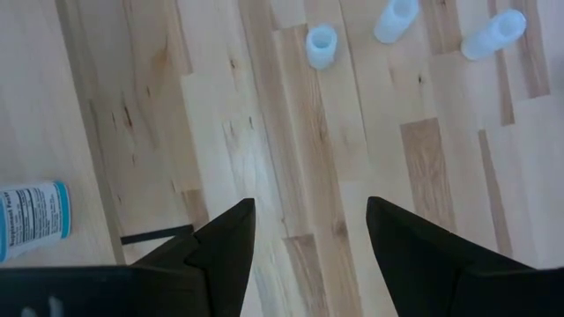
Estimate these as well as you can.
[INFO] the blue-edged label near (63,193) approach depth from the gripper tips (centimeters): 11.0
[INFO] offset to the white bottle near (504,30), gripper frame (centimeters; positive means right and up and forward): 20.9, 8.2, 21.4
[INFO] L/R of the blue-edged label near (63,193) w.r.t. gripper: left
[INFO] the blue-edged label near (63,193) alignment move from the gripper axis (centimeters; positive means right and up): -19.1, -4.8
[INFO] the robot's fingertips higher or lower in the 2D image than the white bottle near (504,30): lower
